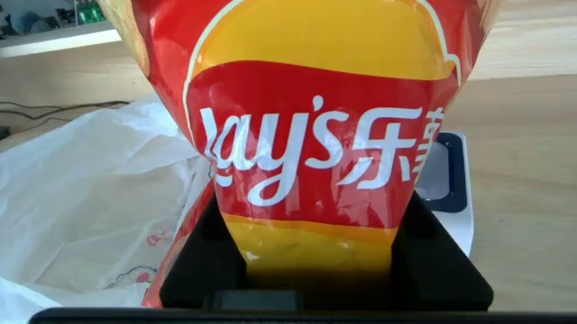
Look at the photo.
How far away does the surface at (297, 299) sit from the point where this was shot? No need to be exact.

62 mm

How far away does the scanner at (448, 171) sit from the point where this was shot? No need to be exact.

249 mm

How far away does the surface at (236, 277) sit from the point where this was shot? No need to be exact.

71 mm

